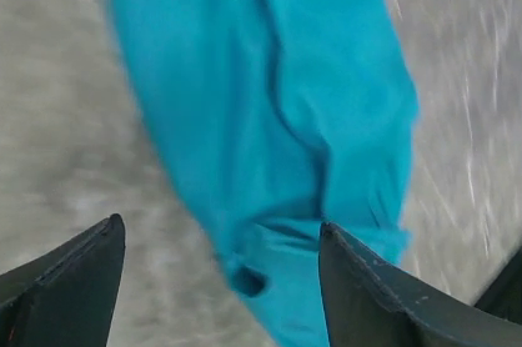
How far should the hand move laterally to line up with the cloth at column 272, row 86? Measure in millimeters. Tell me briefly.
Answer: Should be 27 mm to the right.
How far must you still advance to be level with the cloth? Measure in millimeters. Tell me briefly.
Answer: 179 mm ahead.
